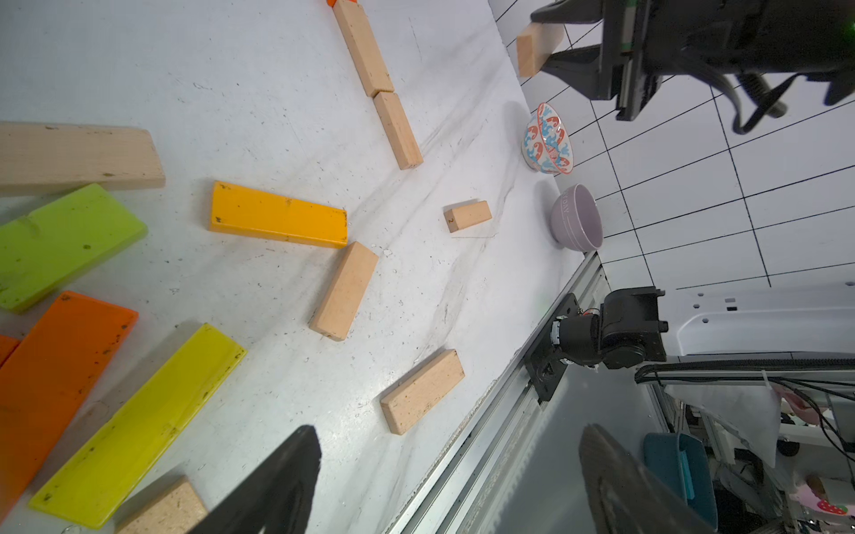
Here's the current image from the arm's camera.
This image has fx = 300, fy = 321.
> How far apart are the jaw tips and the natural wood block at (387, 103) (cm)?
That's about 31.3 cm.
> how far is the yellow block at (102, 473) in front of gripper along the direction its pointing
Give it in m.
Approximately 0.022 m.
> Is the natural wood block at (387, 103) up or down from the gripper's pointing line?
Go up.
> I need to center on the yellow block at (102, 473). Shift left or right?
Left!
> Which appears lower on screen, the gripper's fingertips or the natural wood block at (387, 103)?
In the image, the gripper's fingertips appear lower than the natural wood block at (387, 103).
